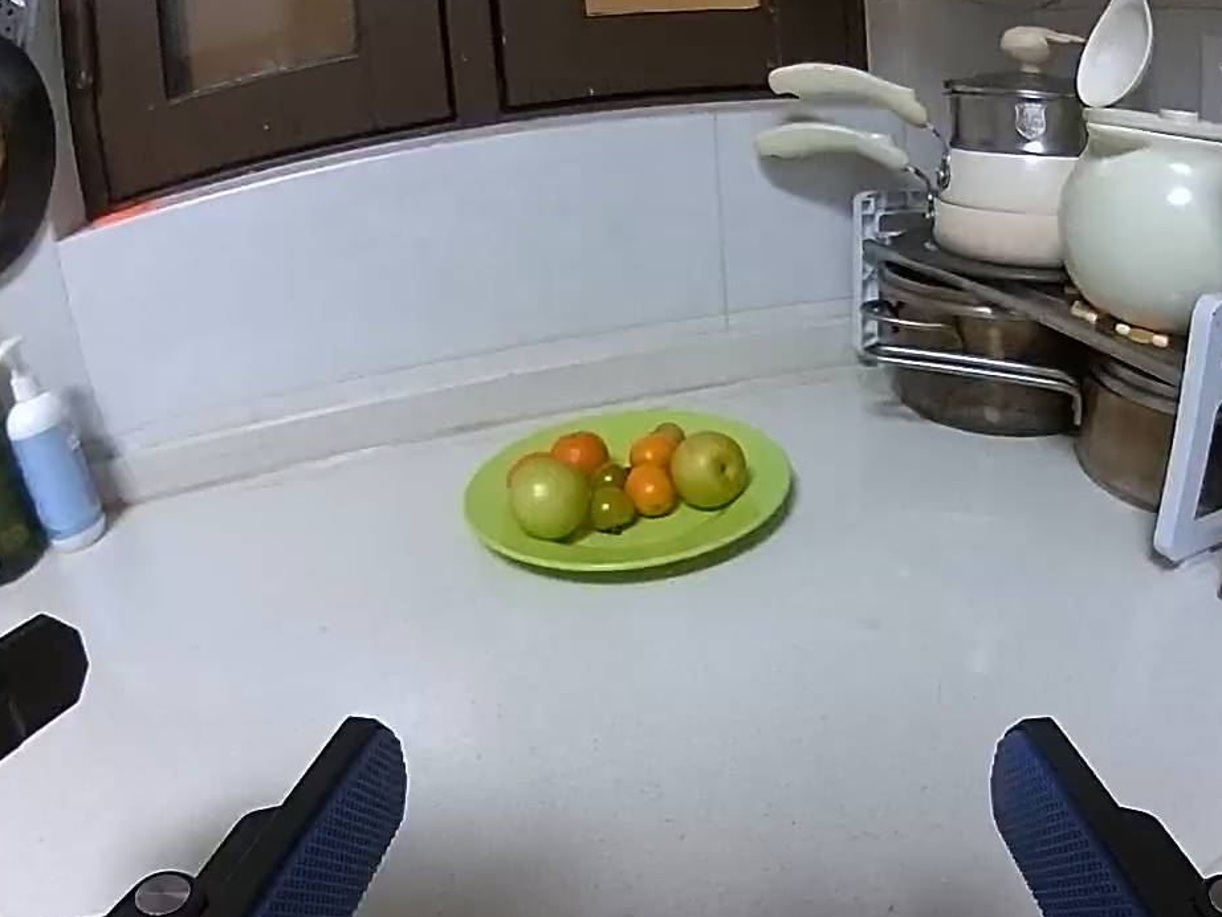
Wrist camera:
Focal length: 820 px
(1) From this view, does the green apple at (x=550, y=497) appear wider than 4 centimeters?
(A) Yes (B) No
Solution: (A)
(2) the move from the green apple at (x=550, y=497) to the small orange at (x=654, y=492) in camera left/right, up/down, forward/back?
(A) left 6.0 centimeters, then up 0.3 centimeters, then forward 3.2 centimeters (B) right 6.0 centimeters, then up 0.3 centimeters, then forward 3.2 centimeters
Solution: (B)
